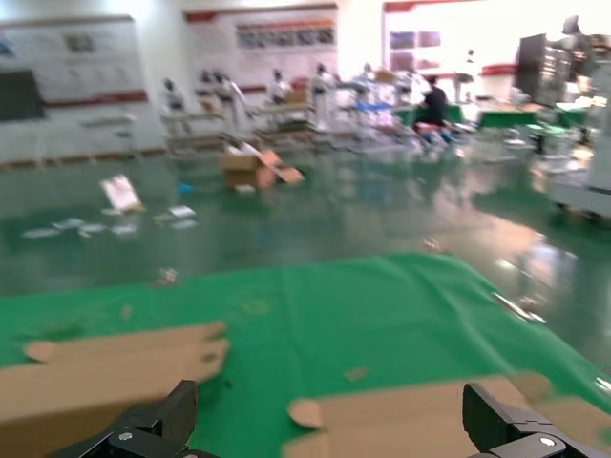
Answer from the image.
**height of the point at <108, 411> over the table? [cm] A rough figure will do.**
3

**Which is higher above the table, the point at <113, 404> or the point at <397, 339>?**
point at <113, 404>

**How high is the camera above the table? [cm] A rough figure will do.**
34

